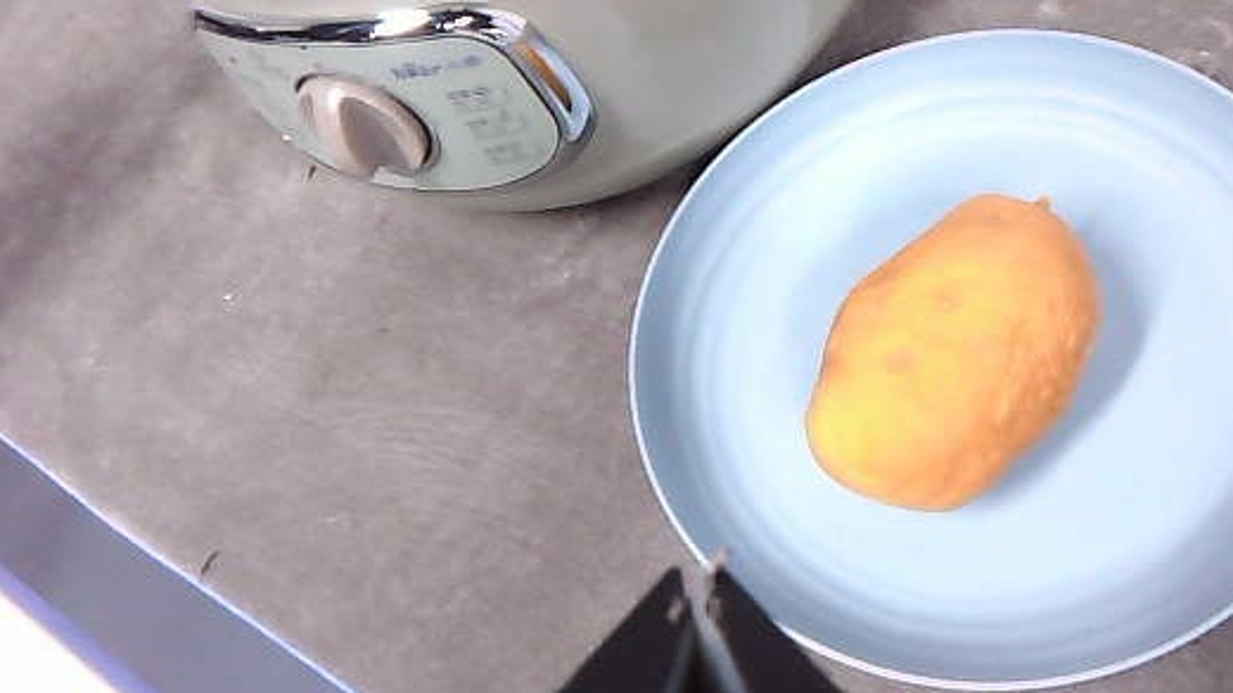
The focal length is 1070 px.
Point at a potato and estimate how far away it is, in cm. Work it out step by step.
Position in the image: (959, 347)
Endpoints: (829, 473), (1080, 238)
Size in pixels = √((1080 - 829)² + (473 - 238)²) = 344 px
Real size ≈ 9.1 cm
Depth = focal length · real size / size in pixels = 1070 · 9.1 / 344 = 28.3 cm
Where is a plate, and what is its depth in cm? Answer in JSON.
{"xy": [1198, 511], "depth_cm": 28.6}
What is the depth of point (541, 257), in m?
0.387
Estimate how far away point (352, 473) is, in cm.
37.6
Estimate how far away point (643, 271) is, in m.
0.372
